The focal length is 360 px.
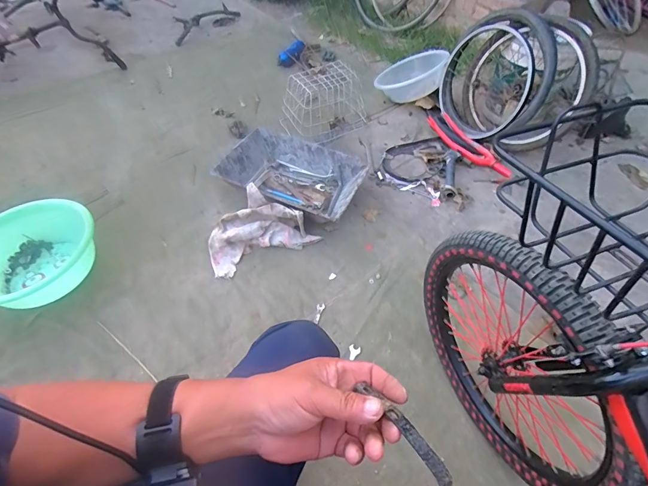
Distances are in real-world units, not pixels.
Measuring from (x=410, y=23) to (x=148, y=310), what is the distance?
194.4 centimetres

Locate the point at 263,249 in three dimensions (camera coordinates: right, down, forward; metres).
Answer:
(-0.192, 0.022, 1.147)

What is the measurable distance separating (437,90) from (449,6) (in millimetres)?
658

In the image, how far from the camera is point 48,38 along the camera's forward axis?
1.621 m

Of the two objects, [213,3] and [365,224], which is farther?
[213,3]

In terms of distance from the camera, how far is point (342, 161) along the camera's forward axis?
130.3 cm

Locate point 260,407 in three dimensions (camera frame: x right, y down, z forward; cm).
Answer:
(-5.3, 13.8, 30.2)

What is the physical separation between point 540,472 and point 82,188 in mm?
1547

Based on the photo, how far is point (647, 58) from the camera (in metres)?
1.743

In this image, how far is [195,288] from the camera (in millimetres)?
1055

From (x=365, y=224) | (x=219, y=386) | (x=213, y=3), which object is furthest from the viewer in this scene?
(x=213, y=3)

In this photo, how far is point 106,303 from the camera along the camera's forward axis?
1005 mm

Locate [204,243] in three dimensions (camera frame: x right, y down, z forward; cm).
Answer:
(-39.6, 0.3, 119.3)

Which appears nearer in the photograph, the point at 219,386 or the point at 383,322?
the point at 219,386

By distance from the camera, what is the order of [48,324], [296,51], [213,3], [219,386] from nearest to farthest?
[219,386] < [48,324] < [296,51] < [213,3]

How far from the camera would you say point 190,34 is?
1.939 m

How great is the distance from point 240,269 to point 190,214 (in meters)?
0.321

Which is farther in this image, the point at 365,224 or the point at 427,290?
the point at 365,224

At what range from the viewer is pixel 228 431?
31.0cm

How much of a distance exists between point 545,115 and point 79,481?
1.877 meters

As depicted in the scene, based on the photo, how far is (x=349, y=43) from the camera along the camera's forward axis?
1903mm

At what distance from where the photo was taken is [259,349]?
0.517 meters

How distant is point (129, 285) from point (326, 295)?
0.584 metres
